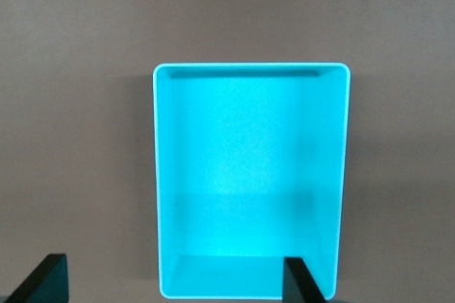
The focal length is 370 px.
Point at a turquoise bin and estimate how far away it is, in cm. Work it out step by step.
Pixel: (250, 134)
Endpoints: (251, 64), (251, 298)
Apparent span = 298 - 64 = 234 px
Physical span ≈ 33.0 cm
Depth = focal length * physical span / apparent span = 370 * 33.0 / 234 = 52.2 cm
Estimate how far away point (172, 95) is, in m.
0.548
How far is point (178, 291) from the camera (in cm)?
50.7
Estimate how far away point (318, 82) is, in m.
0.540
